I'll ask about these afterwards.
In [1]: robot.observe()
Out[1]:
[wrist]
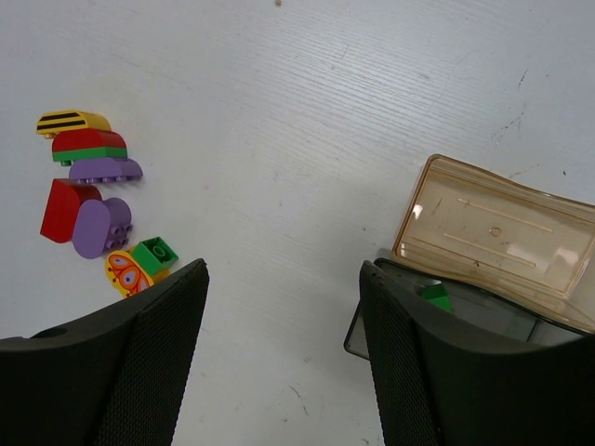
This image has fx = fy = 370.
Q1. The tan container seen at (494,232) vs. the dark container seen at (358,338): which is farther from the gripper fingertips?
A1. The tan container.

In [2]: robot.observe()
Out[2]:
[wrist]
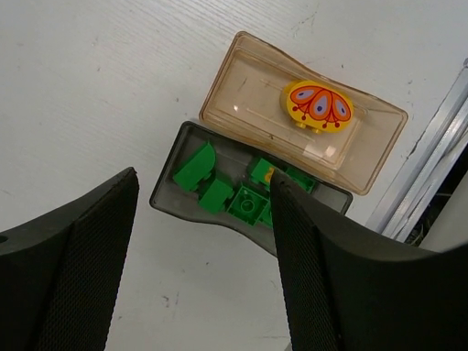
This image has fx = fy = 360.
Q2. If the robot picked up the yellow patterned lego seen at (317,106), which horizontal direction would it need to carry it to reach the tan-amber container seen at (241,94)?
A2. Left.

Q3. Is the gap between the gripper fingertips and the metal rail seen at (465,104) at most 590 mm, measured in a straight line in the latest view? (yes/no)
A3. Yes.

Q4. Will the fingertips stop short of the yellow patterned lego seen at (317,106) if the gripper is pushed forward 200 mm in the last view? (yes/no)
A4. No.

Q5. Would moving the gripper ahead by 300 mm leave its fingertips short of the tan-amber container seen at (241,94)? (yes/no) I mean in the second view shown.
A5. No.

